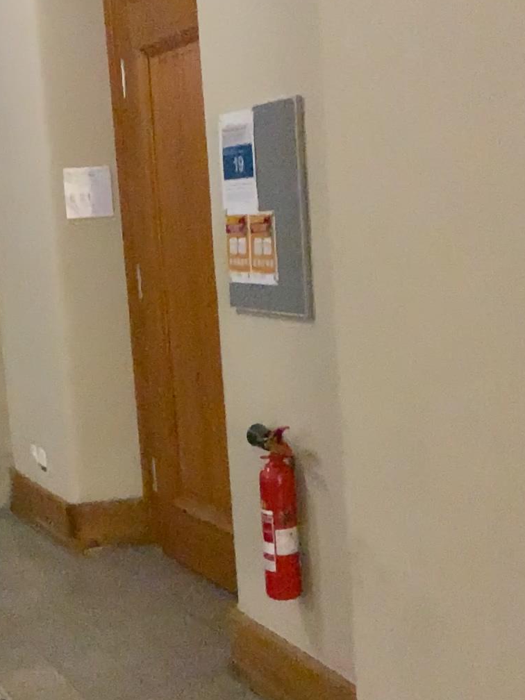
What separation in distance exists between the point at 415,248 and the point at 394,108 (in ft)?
1.01

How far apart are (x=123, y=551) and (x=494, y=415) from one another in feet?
9.71

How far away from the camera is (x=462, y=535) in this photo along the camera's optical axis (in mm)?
2392

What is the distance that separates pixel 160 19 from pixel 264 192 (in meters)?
1.60

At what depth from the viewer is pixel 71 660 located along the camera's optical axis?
374cm

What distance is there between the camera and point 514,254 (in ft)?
7.04

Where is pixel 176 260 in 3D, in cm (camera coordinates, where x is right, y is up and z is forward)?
(-36, 38, 461)

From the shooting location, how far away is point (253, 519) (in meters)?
3.21

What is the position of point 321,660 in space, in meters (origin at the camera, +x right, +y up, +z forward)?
(0.17, -0.89, 3.20)

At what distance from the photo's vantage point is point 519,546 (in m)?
2.24

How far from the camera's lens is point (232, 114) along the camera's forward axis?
3.25 metres

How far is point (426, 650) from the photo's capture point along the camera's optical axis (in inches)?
101

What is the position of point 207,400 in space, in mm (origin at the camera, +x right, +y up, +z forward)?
(-219, -199, 4371)

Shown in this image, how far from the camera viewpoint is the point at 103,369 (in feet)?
16.1

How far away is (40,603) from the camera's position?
4300mm
